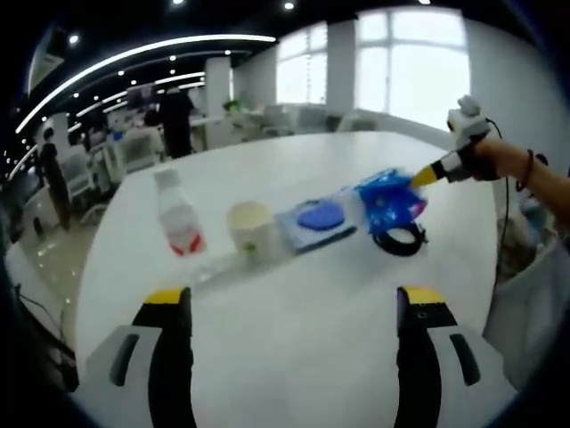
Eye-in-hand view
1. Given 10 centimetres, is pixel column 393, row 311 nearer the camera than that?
Nope
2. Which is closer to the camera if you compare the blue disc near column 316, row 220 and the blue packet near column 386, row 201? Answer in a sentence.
In the depth comparison of the blue disc near column 316, row 220 and the blue packet near column 386, row 201, the closer one is the blue packet.
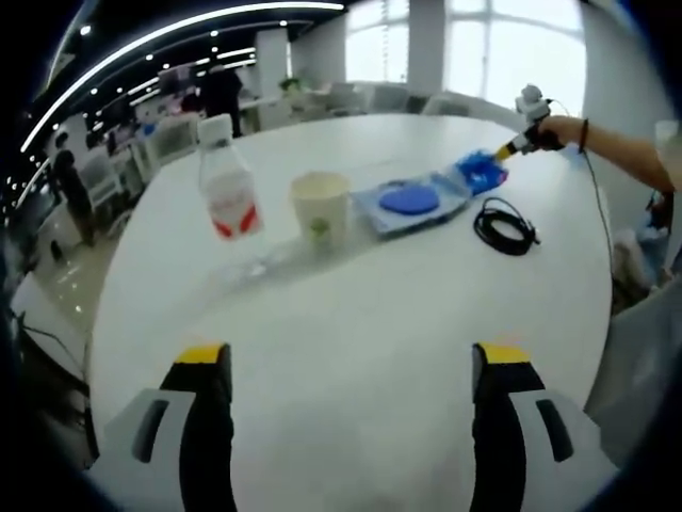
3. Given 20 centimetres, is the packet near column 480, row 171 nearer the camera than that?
Nope
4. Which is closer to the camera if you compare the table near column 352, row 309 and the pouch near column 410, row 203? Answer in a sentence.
In the depth comparison of the table near column 352, row 309 and the pouch near column 410, row 203, the closer one is the table.
